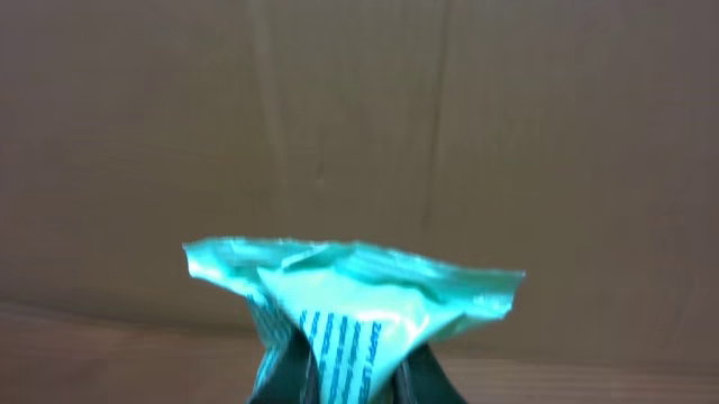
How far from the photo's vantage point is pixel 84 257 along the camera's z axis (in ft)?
1.53

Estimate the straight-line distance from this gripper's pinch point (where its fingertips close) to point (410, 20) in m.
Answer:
0.24

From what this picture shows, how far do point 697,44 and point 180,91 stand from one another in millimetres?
392

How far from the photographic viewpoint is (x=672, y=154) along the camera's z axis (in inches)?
11.41

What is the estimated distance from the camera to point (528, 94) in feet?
0.92

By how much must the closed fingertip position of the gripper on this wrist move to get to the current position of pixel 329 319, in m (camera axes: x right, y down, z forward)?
(-0.005, -0.010, -0.020)

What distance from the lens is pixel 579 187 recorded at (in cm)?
31.7

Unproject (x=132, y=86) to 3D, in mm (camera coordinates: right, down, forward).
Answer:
(-199, -101, 321)

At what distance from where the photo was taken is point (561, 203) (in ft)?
1.08

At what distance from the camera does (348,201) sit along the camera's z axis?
1.170 feet

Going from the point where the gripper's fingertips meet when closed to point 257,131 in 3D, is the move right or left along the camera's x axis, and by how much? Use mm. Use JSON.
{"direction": "left", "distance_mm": 88}

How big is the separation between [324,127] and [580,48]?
20.2 centimetres

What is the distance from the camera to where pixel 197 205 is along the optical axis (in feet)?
1.27

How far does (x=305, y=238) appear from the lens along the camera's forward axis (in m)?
0.39

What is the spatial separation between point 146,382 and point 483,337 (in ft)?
1.29

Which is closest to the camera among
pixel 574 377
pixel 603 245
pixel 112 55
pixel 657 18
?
pixel 657 18

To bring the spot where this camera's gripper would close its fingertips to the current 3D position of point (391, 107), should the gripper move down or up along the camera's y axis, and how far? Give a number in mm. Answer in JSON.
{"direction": "up", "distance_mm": 111}

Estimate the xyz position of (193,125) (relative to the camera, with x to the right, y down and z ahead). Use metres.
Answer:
(-0.149, -0.069, 0.333)

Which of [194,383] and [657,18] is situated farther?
[194,383]

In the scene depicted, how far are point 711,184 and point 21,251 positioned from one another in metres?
0.77

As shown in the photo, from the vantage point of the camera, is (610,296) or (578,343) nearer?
(610,296)

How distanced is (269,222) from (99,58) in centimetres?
20.9

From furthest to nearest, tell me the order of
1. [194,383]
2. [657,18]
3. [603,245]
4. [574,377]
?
[194,383] → [574,377] → [603,245] → [657,18]

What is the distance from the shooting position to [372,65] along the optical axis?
0.926ft

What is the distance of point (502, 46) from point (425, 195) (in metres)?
0.14

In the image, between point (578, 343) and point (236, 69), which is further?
point (578, 343)

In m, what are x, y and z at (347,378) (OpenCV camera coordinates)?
(-0.002, 0.034, 0.069)
